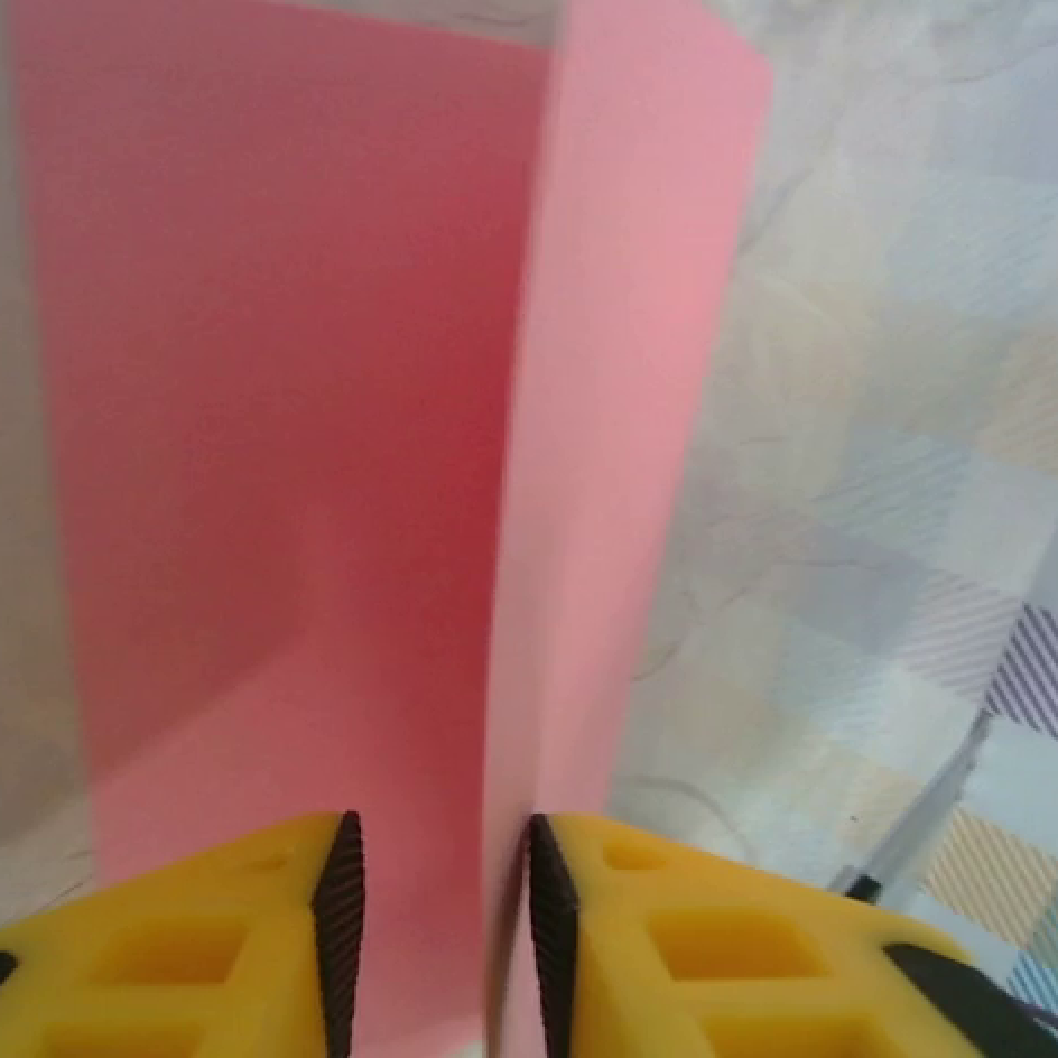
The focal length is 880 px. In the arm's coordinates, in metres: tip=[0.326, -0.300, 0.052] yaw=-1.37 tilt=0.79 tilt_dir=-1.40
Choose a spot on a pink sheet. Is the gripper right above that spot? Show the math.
Pink sheet: pixel (279, 196)
Where the gripper would land: (266, 718)
Gap right in the image ~ 0.008 m
Gap up in the image ~ 0.063 m
Image right, in the arm's axes = (cos(yaw), sin(yaw)) = (cos(-1.37), sin(-1.37)) = (0.199, -0.980)
Image up, in the arm's axes = (-sin(yaw), cos(yaw)) = (0.980, 0.199)
Move = gap right * image right + gap up * image up = 0.008 * (0.199, -0.980) + 0.063 * (0.980, 0.199) = (0.063, 0.005) m
Goal = tip + move = (0.326, -0.300) + (0.063, 0.005) = (0.389, -0.295) m
Length of the move = sqrt(0.063**2 + 0.005**2) = 0.063 m
Lined up (within 0.02 m)? 0.063 >= 0.02, so no
